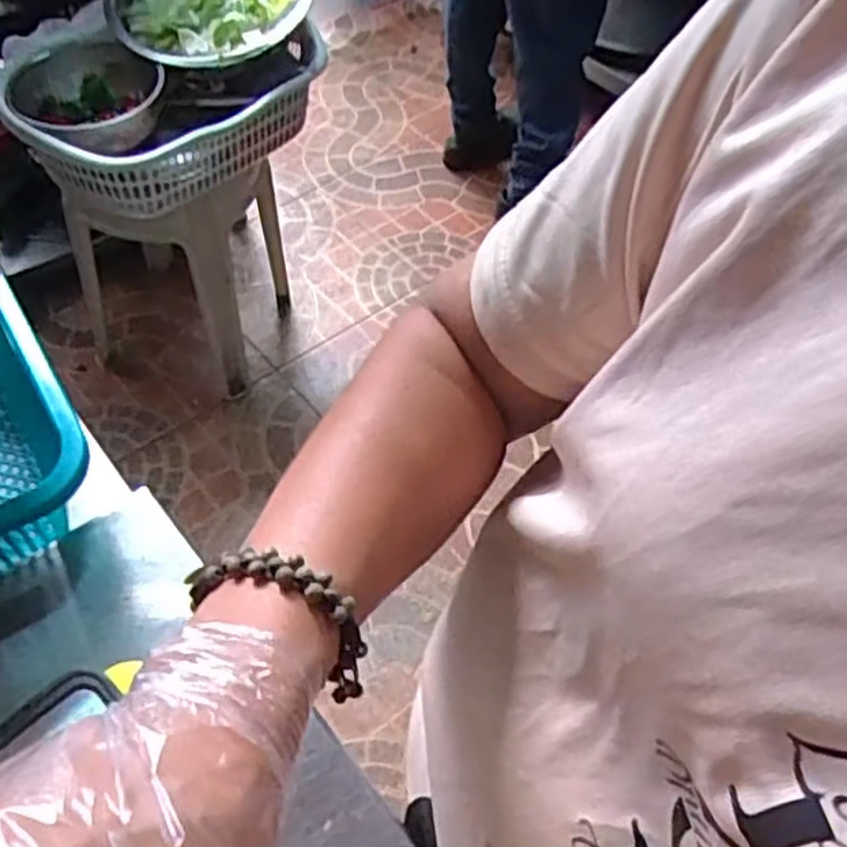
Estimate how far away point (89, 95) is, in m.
1.131
